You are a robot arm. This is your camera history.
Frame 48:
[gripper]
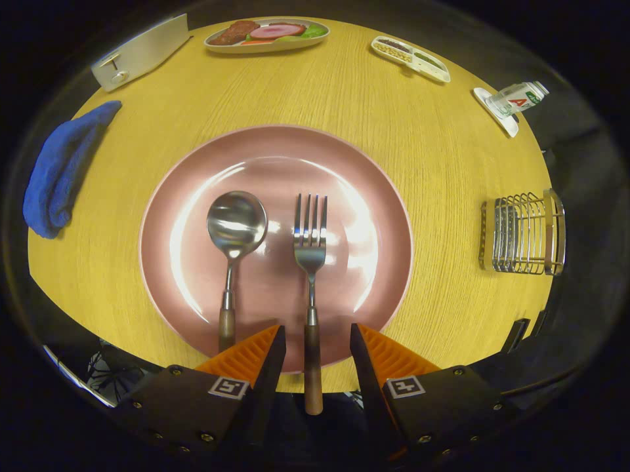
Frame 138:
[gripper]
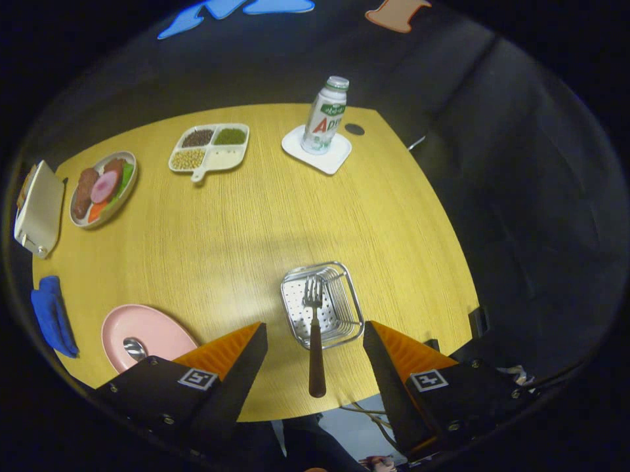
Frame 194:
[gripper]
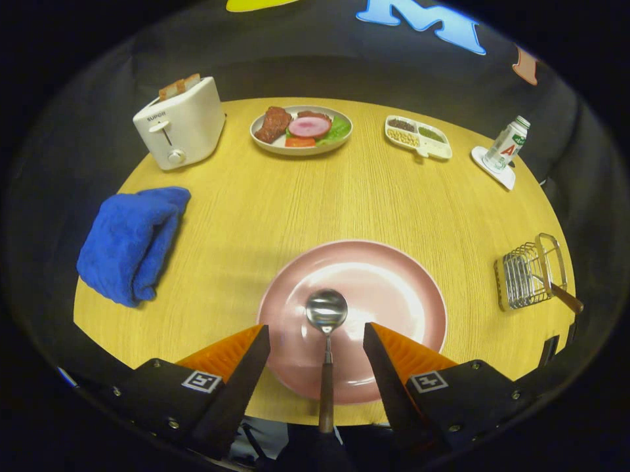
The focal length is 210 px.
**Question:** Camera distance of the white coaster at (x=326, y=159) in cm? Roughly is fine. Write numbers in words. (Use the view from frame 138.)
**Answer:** forty-five centimetres

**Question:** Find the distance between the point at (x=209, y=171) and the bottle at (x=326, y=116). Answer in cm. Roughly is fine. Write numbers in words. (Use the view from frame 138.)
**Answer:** twenty-six centimetres

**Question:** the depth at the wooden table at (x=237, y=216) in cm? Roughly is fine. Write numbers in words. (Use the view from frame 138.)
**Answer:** thirty-six centimetres

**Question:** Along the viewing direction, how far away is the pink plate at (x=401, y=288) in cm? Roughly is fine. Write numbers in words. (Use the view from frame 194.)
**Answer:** twenty-three centimetres

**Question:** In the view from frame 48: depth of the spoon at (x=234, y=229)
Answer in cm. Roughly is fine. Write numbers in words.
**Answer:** fifteen centimetres

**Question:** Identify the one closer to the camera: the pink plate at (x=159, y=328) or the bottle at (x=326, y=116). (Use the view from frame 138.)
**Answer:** the pink plate

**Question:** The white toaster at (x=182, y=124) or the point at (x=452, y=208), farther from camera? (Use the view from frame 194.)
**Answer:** the point at (x=452, y=208)

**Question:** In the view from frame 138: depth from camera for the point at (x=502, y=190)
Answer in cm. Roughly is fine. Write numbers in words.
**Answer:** forty-eight centimetres

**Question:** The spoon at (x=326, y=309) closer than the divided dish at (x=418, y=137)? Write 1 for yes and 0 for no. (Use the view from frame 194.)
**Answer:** 1

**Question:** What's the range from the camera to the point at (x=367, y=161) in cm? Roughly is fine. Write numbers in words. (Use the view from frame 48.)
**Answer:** sixteen centimetres

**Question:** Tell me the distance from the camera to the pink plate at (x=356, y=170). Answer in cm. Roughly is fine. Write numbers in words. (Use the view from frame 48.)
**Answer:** seventeen centimetres

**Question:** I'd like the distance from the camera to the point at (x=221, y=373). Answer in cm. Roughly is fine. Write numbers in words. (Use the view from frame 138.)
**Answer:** seven centimetres

